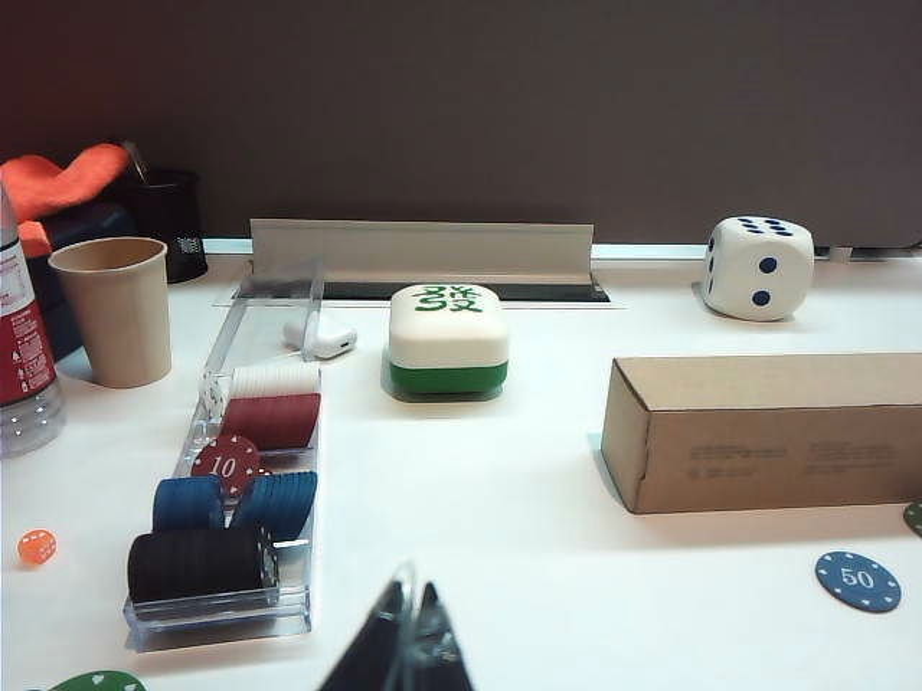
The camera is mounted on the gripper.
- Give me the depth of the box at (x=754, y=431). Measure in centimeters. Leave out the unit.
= 35.3
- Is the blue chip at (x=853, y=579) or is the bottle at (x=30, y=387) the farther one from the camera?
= bottle
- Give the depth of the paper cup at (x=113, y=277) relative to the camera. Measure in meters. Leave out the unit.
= 0.434
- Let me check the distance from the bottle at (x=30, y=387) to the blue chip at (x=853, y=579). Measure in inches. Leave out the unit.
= 18.4
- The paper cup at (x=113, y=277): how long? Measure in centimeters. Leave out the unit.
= 10.8
